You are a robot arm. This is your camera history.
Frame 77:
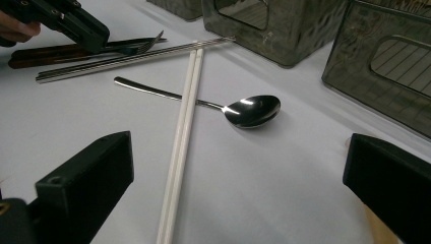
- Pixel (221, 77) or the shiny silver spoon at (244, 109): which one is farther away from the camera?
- pixel (221, 77)
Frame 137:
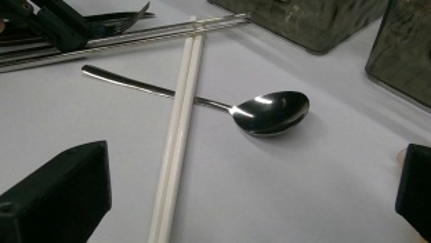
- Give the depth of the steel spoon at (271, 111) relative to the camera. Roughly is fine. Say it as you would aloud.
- eighteen centimetres
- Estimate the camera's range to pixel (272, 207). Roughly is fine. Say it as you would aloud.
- fifteen centimetres
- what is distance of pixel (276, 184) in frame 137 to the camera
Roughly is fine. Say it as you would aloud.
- sixteen centimetres
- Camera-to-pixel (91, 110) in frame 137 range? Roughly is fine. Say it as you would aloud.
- twenty-two centimetres
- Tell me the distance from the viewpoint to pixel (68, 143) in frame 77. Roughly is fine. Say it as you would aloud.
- nineteen centimetres
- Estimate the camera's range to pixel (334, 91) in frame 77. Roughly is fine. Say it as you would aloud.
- twenty-one centimetres
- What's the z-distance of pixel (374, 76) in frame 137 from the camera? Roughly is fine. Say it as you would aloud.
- twenty-one centimetres
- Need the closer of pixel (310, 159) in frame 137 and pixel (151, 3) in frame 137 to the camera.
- pixel (310, 159) in frame 137
